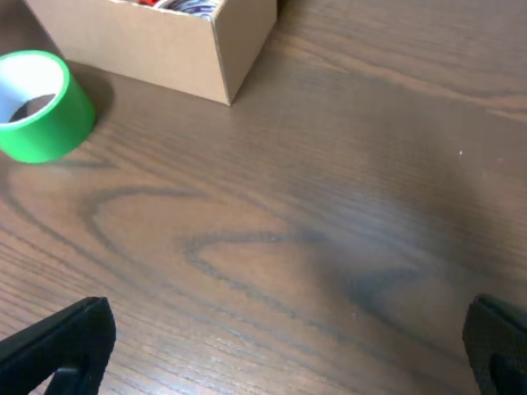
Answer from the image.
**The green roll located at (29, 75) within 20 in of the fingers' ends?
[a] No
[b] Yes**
b

